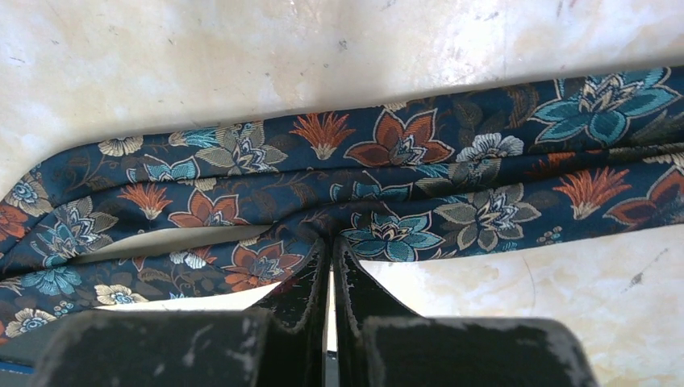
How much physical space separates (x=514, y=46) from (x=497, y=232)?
0.064 meters

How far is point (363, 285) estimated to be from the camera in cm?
9.2

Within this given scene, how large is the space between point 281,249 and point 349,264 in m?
0.045

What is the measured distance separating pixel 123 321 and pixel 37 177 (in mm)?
151

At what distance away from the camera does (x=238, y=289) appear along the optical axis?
0.157 metres

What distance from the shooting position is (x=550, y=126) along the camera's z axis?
0.379 ft

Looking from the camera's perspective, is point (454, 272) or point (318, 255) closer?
point (318, 255)

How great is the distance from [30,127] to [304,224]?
0.114 m

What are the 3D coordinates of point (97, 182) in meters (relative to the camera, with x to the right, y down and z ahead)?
(-0.100, -0.005, 0.140)

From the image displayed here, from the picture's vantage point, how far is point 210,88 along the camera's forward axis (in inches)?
4.78

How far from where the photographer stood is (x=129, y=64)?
119 millimetres

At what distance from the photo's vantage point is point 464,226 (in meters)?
0.129

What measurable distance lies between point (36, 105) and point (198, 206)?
0.069 metres

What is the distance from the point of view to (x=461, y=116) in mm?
116

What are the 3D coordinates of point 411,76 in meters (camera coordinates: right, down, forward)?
(0.023, -0.039, 0.114)

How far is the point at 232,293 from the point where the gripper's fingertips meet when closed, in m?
0.053

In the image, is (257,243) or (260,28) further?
(257,243)

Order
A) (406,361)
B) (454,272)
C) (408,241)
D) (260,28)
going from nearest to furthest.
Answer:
(406,361) < (260,28) < (408,241) < (454,272)

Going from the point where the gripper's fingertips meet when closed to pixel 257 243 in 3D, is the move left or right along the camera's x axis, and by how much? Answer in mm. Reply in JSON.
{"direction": "left", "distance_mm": 31}

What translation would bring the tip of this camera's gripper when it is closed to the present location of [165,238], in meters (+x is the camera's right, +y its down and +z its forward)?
(-0.076, -0.001, 0.008)

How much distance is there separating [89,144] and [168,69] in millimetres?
47

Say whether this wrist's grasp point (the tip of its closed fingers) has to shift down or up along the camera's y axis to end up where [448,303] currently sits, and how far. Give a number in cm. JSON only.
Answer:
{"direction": "down", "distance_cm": 3.1}

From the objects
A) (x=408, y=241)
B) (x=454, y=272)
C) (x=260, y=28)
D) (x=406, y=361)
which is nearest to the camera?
(x=406, y=361)

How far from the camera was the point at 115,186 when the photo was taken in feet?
0.463

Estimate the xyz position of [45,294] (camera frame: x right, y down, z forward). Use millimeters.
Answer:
(-145, 48, 169)

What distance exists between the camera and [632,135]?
116mm

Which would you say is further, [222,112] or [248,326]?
[222,112]
